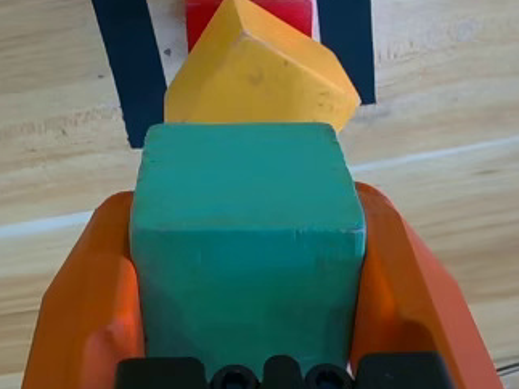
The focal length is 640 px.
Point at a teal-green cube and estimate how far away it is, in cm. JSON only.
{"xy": [249, 219], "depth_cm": 11.1}
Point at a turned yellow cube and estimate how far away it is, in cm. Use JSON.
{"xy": [253, 69], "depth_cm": 16.4}
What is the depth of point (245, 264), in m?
0.112
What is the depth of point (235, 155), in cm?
12.6
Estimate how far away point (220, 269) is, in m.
0.112
